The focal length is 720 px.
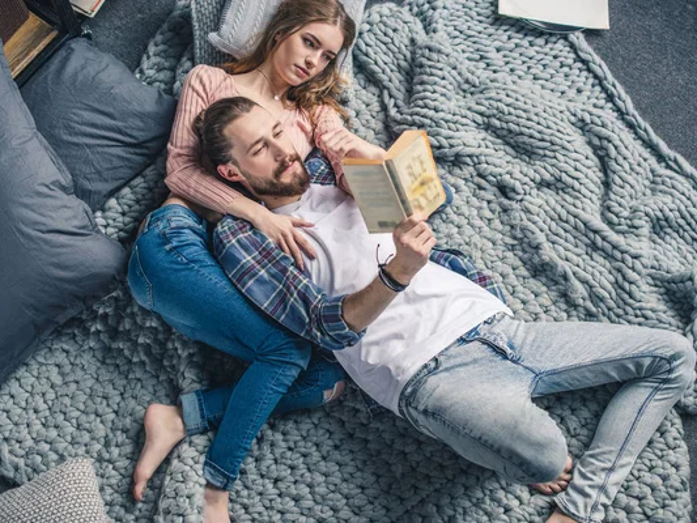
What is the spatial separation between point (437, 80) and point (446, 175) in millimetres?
268

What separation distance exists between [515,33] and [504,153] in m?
0.41

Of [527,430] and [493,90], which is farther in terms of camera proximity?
[493,90]

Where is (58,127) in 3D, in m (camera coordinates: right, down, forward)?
(-0.76, -0.35, 1.90)

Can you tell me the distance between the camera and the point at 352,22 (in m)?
1.98

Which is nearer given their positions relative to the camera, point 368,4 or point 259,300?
point 259,300

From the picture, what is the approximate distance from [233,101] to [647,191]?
3.73 feet

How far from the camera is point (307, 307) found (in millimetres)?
1675

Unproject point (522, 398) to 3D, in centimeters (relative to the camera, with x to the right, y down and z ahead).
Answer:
(40, 31, 164)

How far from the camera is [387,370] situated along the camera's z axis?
1.68m

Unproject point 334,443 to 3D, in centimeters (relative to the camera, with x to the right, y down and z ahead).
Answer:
(-4, 46, 184)

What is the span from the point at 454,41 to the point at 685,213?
2.67 feet

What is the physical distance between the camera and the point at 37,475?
1811 mm

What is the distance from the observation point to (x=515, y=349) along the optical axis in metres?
1.76

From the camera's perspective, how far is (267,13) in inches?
79.9

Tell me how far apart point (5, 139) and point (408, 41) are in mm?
1114

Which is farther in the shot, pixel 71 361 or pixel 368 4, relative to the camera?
pixel 368 4

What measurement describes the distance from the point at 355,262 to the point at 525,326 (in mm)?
467

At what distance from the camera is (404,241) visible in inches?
56.7

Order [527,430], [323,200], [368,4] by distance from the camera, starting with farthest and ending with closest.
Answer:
[368,4] > [323,200] > [527,430]

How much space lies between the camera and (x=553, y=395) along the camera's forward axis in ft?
6.08

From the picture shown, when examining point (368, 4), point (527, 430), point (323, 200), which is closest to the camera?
point (527, 430)

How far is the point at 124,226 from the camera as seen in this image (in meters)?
1.97
